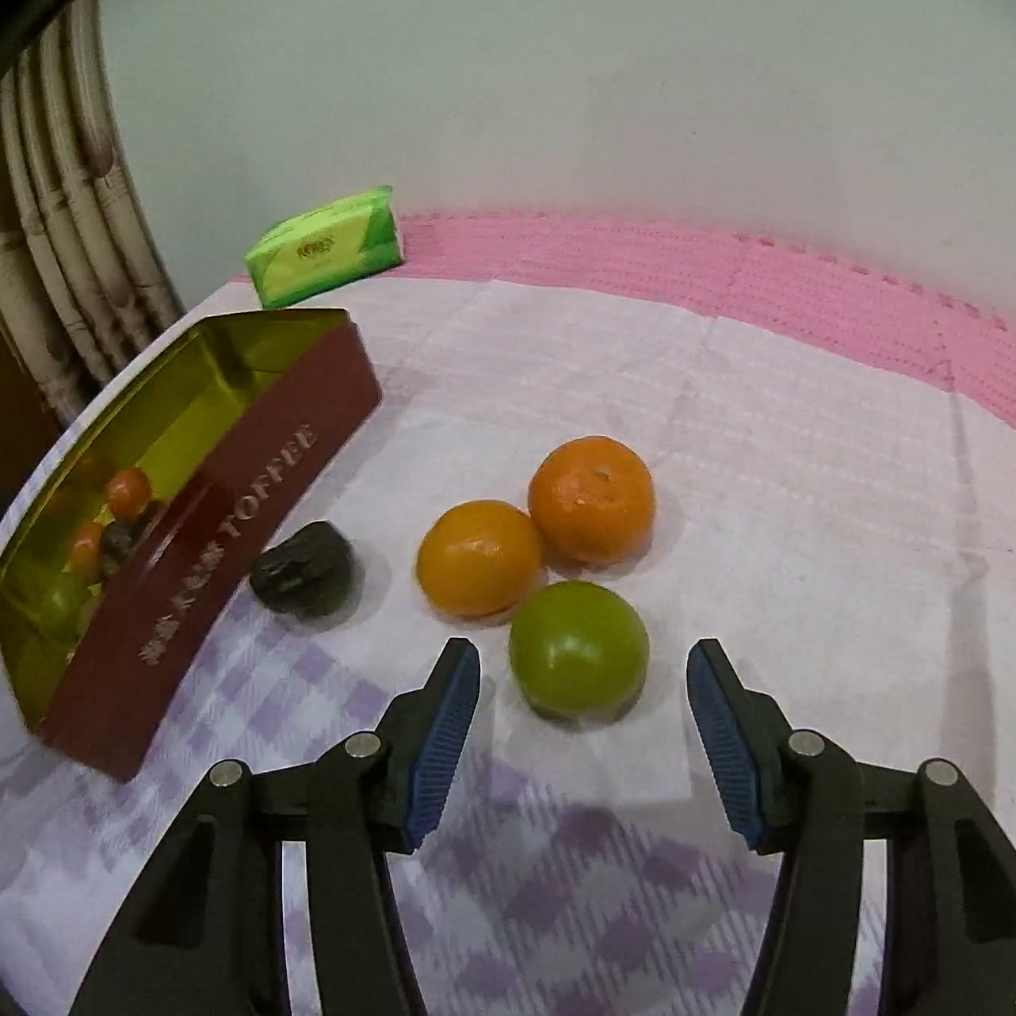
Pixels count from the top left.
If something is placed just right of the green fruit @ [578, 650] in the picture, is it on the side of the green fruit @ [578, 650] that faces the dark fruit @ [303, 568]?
no
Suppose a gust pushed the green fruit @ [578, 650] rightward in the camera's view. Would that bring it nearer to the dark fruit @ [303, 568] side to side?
no
